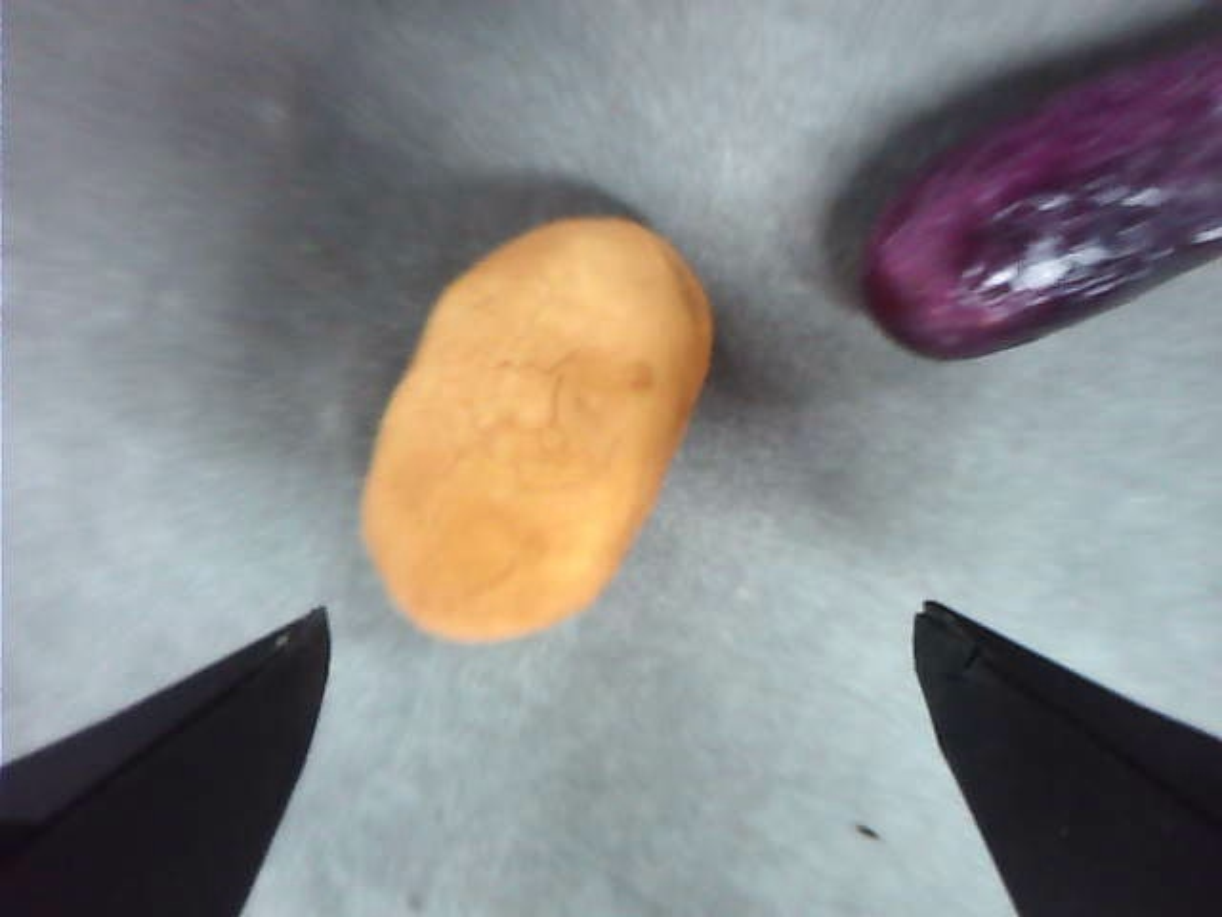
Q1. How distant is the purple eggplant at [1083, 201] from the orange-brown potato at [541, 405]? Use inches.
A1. 3.9 inches

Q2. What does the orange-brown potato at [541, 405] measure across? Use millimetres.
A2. The orange-brown potato at [541, 405]: about 53 millimetres.

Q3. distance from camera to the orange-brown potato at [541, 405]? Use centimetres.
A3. It's 15.6 centimetres away.

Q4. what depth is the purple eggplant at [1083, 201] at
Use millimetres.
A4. Close to 147 millimetres.

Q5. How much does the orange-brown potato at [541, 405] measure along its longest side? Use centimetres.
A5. Looks like 8.8 centimetres.

